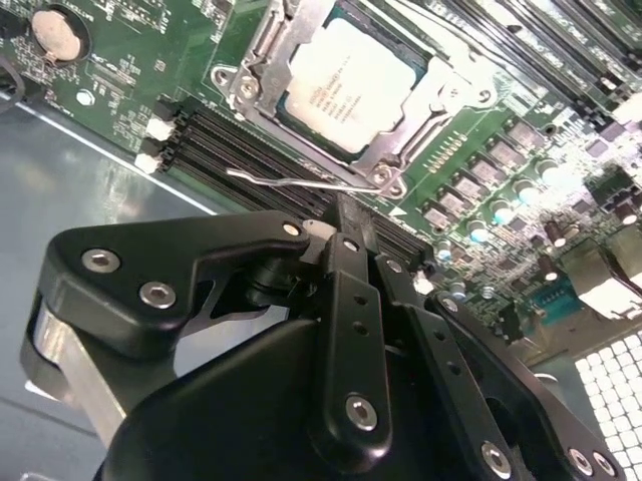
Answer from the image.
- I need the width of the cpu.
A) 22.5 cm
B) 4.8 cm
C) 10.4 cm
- B
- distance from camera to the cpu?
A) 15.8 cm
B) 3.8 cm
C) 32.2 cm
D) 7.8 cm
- A
